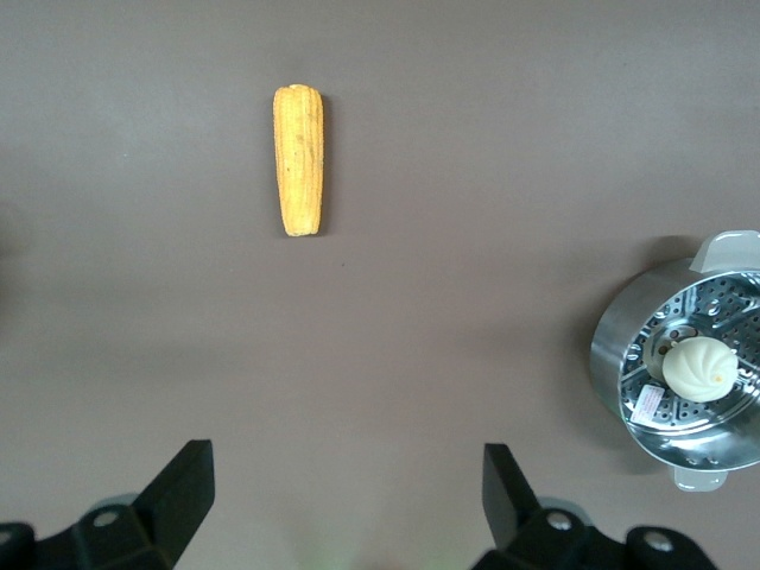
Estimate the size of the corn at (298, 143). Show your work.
Actual size ≈ 15.3 cm
Opposite edges: (297, 84), (302, 234)
Size in the image = √((302 − 297)² + (234 − 84)²) = 150 px
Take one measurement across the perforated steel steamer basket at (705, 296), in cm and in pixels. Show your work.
Actual size ≈ 26.2 cm
Opposite edges: (675, 261), (675, 481)
Size in the image = 481 − 261 = 220 px
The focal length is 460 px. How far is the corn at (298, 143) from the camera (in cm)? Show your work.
Depth = focal length × actual size ÷ size in the image = 460 × 15.3 ÷ 150 = 46.9 cm
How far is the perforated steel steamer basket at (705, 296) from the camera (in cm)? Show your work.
Depth = focal length × actual size ÷ size in the image = 460 × 26.2 ÷ 220 = 54.8 cm
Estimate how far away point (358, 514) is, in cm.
63.8
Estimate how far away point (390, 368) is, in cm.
58.2
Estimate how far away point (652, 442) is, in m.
0.558
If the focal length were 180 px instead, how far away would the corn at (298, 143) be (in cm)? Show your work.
Depth = focal length × actual size ÷ size in the image = 180 × 15.3 ÷ 150 = 18.4 cm
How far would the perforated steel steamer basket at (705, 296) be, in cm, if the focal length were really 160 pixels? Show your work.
Depth = focal length × actual size ÷ size in the image = 160 × 26.2 ÷ 220 = 19.1 cm
